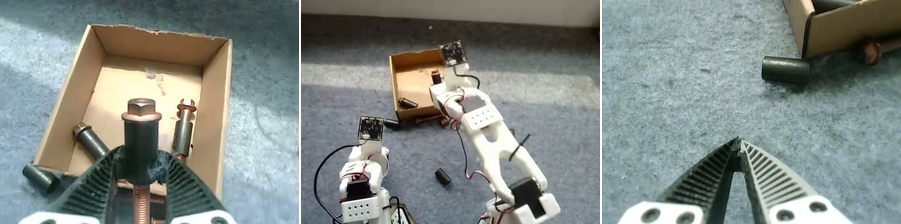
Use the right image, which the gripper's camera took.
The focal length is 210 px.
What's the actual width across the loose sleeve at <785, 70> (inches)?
0.7 in
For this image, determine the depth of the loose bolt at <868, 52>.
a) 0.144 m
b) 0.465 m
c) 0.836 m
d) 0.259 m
a
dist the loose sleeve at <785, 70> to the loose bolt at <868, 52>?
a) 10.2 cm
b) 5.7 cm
b
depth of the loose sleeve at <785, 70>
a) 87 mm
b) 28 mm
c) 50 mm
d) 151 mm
d
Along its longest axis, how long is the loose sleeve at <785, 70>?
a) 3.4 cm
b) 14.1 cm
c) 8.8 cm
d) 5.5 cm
a
